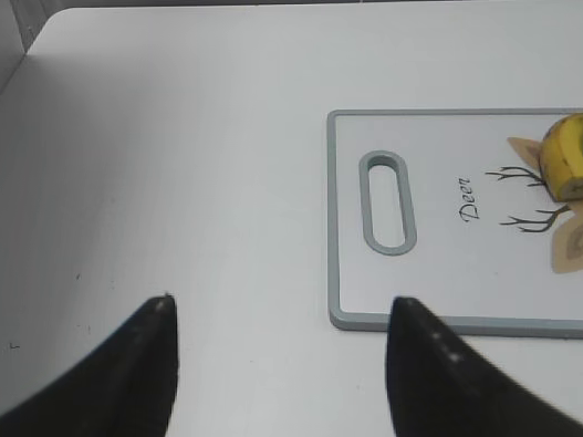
<question>I'm wondering how far the board @ x=333, y=222 is from pixel x=374, y=146.
1) 6.7 inches
2) 3.7 inches</question>
<answer>2) 3.7 inches</answer>
<question>I'm wondering how far pixel x=129, y=415 is from pixel x=531, y=25.
1) 13.3 inches
2) 25.2 inches
3) 3.7 inches
4) 7.1 inches</question>
<answer>2) 25.2 inches</answer>
<question>I'm wondering how far pixel x=25, y=397 is from pixel x=145, y=218.
1) 6.3 inches
2) 3.0 inches</question>
<answer>1) 6.3 inches</answer>
<question>I'm wondering how far pixel x=139, y=220 is from pixel x=470, y=384.
1) 15.8 inches
2) 33.6 inches
3) 7.4 inches</question>
<answer>1) 15.8 inches</answer>
